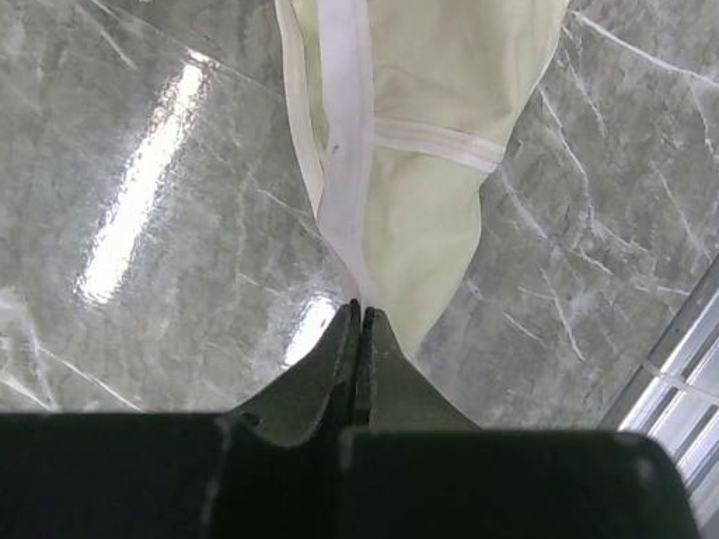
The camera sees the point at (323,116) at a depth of 18.6 centimetres.
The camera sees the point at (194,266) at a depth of 21.1 centimetres.
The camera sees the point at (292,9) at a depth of 18.0 centimetres.
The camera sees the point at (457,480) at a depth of 3.1 centimetres.
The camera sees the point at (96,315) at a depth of 21.3 centimetres.
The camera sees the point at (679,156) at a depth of 22.1 centimetres.
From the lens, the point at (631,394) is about 26.1 centimetres away.
